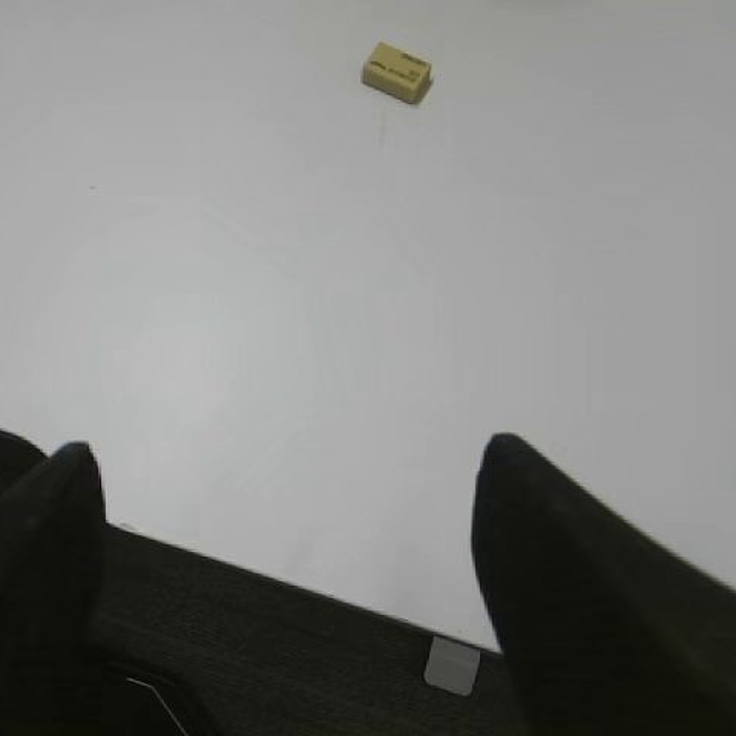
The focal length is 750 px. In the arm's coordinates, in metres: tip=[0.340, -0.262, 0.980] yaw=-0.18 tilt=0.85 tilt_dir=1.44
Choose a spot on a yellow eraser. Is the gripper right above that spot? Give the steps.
Yellow eraser: pixel (400, 75)
Going straight down, the gripper lands at: (310, 603)
Offset right in the image: about 0.051 m
Offset up in the image: about 0.259 m
Image right, in the arm's axes = (cos(yaw), sin(yaw)) = (cos(-0.18), sin(-0.18)) = (0.984, -0.179)
Image up, in the arm's axes = (-sin(yaw), cos(yaw)) = (0.179, 0.984)
Move = offset right * image right + offset up * image up = 0.051 * (0.984, -0.179) + 0.259 * (0.179, 0.984) = (0.097, 0.246) m
Target = tip + move = (0.340, -0.262) + (0.097, 0.246) = (0.437, -0.016) m
Length of the move = sqrt(0.097^2 + 0.246^2) = 0.264 m
Lined up (within 0.02 m)? 0.264 >= 0.02, so no
